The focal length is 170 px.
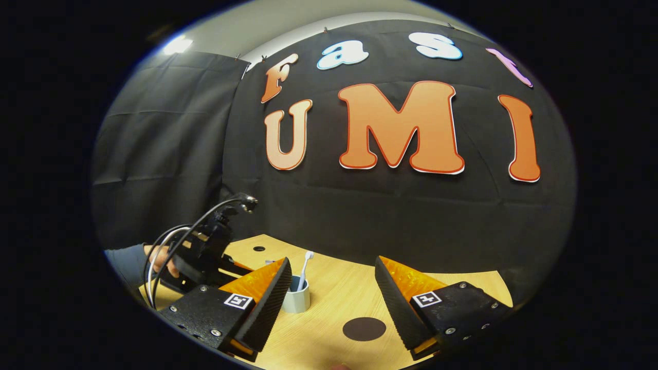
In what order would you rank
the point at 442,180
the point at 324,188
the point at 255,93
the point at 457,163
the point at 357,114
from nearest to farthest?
the point at 457,163 < the point at 442,180 < the point at 357,114 < the point at 324,188 < the point at 255,93

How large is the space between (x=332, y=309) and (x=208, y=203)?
85.2cm

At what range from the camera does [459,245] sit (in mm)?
337

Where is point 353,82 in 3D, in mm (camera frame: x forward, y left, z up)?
(434, -74, 403)

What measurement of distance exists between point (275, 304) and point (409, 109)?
49.4 centimetres

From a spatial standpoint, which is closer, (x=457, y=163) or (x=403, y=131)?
(x=457, y=163)

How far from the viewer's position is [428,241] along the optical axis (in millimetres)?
392

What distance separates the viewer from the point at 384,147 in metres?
0.415

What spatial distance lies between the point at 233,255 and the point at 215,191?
455mm

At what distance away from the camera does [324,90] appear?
0.498 m

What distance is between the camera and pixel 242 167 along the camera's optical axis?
0.771m

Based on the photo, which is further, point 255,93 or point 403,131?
point 255,93

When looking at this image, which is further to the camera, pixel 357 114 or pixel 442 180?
pixel 357 114

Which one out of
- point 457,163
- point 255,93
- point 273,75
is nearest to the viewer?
point 457,163

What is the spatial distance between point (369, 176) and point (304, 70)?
0.610 metres

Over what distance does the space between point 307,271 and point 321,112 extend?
2.033ft

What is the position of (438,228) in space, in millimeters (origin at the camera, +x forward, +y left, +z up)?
(372, -295, -122)

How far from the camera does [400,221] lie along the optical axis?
433 mm

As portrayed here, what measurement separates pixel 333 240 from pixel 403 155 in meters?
0.404

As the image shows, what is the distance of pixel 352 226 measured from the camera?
1.721 ft

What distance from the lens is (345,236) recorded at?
54.7 cm

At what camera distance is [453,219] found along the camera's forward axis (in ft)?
1.128

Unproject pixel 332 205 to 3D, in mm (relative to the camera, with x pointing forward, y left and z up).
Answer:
(550, -6, -60)
